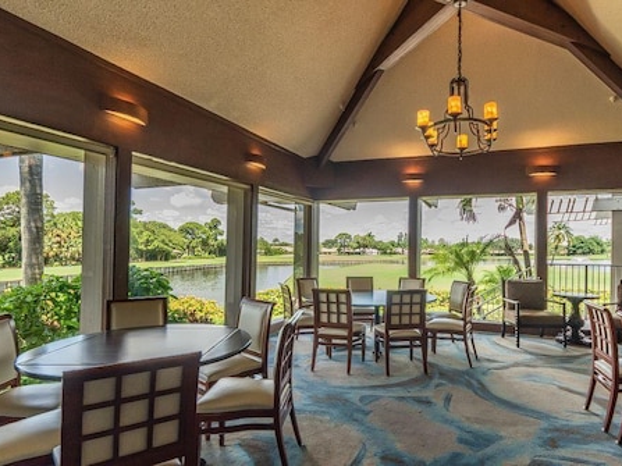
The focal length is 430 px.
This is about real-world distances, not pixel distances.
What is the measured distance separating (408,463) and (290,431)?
34.0 inches

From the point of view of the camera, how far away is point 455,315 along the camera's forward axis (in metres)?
5.73

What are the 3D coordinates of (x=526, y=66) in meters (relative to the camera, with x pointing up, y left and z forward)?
(2.13, -2.73, 5.62)

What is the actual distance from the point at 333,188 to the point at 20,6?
5.57 meters

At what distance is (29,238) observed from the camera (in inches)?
123

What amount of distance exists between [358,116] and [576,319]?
4.23 meters

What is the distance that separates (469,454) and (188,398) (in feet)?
6.74

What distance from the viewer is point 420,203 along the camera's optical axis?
24.4 feet

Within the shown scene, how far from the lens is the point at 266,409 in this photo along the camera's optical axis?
8.07 feet

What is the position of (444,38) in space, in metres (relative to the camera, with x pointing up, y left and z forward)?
(2.39, -1.62, 5.34)

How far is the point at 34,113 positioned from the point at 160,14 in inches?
47.9

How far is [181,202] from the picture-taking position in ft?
15.7

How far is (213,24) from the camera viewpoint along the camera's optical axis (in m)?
3.61

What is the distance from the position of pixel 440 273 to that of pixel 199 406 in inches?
222

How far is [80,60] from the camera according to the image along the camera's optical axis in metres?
3.18

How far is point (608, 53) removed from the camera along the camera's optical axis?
483 centimetres

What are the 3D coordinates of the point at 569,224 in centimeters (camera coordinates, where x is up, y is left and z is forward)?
(14, -422, 729)

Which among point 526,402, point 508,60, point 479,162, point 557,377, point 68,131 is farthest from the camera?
point 479,162

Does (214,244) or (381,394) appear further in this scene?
(214,244)

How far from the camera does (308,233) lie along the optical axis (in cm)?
775

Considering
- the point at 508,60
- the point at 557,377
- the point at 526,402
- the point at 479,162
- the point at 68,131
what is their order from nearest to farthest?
the point at 68,131
the point at 526,402
the point at 557,377
the point at 508,60
the point at 479,162

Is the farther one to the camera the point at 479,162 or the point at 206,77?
the point at 479,162

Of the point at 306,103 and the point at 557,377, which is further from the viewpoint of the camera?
the point at 306,103
